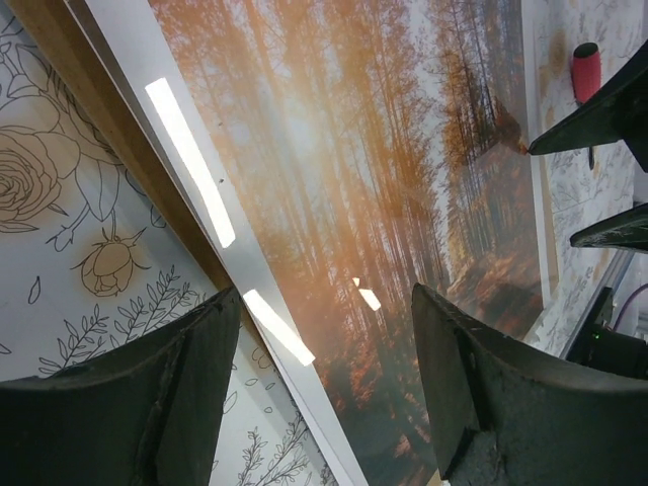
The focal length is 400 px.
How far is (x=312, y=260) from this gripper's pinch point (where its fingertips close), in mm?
35

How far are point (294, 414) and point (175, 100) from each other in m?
0.157

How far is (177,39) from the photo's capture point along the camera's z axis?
0.431 feet

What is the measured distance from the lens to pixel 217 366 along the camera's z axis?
4.59 inches

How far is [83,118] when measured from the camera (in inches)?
4.81

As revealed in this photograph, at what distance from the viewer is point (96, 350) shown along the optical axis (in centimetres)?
13.7

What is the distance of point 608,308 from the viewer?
598mm

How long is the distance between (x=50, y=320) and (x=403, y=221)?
17.0cm

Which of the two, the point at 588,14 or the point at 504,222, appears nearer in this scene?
the point at 504,222

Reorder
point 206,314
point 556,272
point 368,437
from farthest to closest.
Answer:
point 556,272, point 368,437, point 206,314

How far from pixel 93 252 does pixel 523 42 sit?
0.323 m

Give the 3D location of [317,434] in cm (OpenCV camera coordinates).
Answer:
(-0.7, 10.3, 21.3)

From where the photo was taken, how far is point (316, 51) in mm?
166

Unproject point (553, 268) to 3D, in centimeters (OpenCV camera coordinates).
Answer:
(23.9, 2.6, 42.2)

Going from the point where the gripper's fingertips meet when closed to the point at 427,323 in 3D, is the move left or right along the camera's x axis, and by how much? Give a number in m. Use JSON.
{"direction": "right", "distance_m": 0.032}

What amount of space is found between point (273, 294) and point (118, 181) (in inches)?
2.97

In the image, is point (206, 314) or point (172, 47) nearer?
point (206, 314)

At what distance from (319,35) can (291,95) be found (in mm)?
29

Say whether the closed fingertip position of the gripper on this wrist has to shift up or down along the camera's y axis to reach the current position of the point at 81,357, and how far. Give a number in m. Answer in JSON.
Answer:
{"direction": "down", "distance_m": 0.019}

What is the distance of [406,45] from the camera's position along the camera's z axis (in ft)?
0.670

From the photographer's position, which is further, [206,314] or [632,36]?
[632,36]

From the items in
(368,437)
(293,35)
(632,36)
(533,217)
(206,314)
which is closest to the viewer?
(206,314)

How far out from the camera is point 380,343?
230 mm

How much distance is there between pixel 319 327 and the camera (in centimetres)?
19.1

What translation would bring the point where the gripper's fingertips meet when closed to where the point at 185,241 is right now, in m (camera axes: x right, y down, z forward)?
(-0.053, -0.021, 0.001)

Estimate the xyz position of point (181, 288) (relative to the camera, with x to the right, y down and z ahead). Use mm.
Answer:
(-57, 17, 153)

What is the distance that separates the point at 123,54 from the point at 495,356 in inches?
5.30
